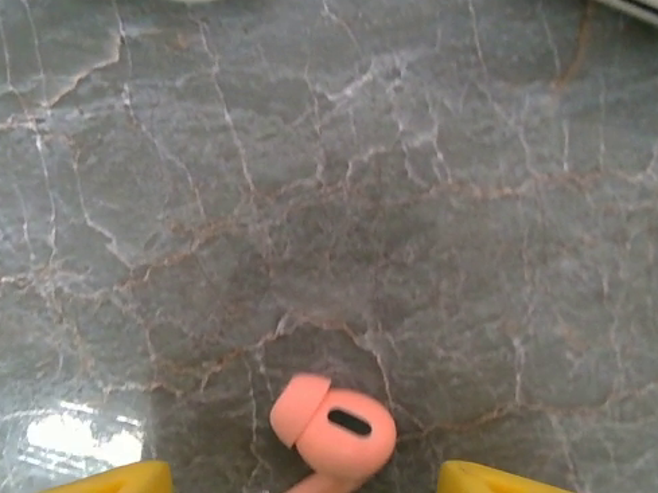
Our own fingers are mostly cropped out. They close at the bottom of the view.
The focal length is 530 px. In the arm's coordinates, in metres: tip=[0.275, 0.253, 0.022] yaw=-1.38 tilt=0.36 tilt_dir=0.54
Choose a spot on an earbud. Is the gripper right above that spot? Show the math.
Earbud: pixel (341, 431)
Spot straight below the gripper: (306, 477)
Gap right in the picture: about 0.006 m
Gap up in the picture: about 0.012 m
Picture right, in the arm's axes = (cos(yaw), sin(yaw)) = (cos(-1.38), sin(-1.38)) = (0.190, -0.982)
Picture up, in the arm's axes = (-sin(yaw), cos(yaw)) = (0.982, 0.190)
Move = gap right * picture right + gap up * picture up = 0.006 * (0.190, -0.982) + 0.012 * (0.982, 0.190) = (0.013, -0.004) m
New position = tip + move = (0.275, 0.253) + (0.013, -0.004) = (0.288, 0.249) m
Distance to move = sqrt(0.013^2 + (-0.004)^2) = 0.014 m
Lined up (within 0.02 m)? 0.014 < 0.02, so yes
